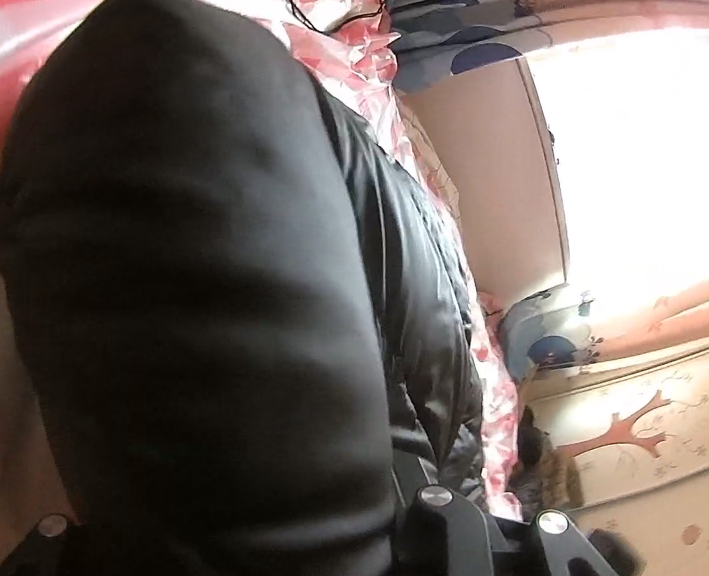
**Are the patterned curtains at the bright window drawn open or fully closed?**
Drawn open

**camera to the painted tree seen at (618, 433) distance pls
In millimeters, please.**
1528 mm

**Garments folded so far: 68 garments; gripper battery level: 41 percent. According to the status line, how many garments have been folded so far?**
68 garments

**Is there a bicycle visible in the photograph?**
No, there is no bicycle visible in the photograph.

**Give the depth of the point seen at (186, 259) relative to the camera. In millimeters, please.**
59 mm

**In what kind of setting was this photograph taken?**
It was taken indoors, in a room with a bright window and decorated walls.

